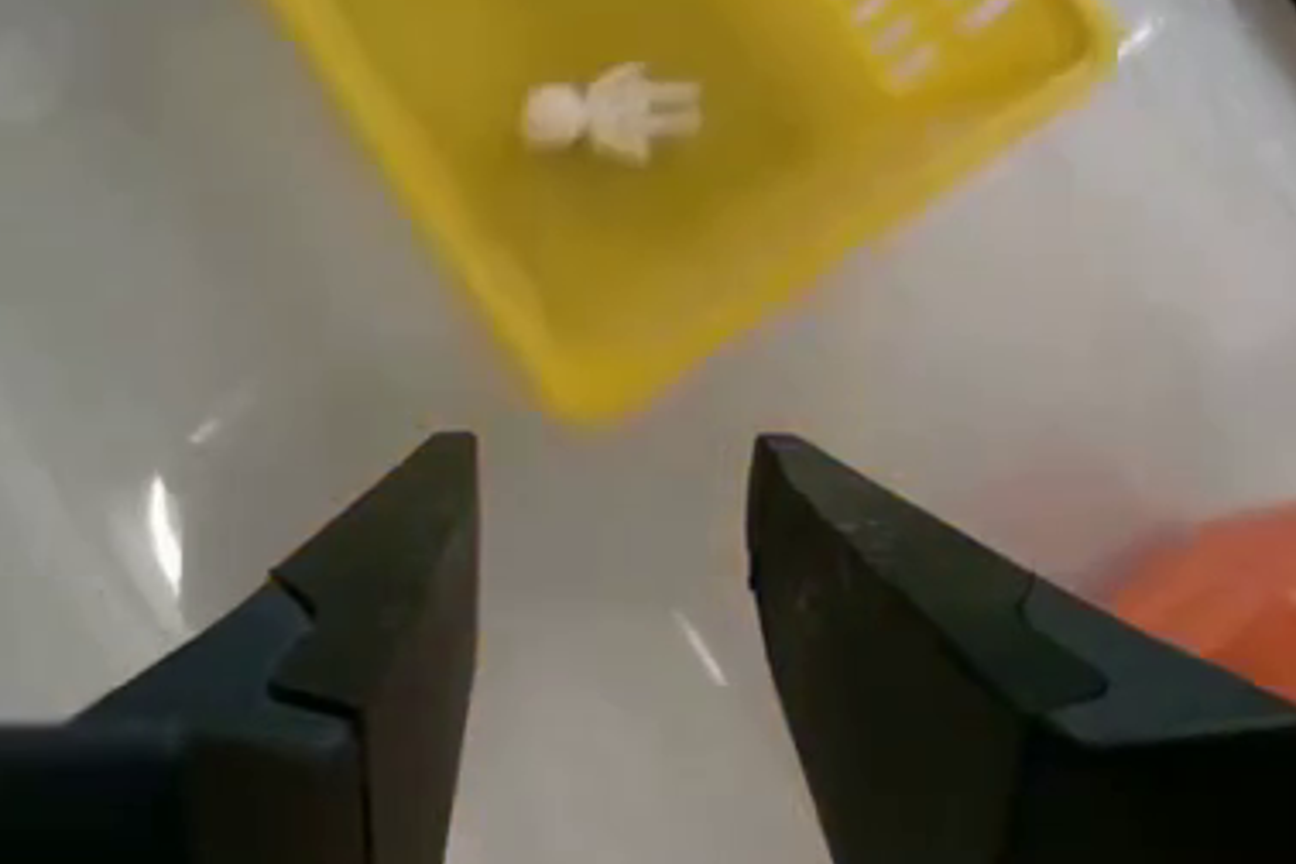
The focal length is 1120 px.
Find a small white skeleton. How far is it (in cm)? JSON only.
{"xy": [636, 111], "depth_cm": 21.9}
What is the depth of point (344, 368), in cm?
22.0
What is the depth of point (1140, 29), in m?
0.246
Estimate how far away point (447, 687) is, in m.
0.084
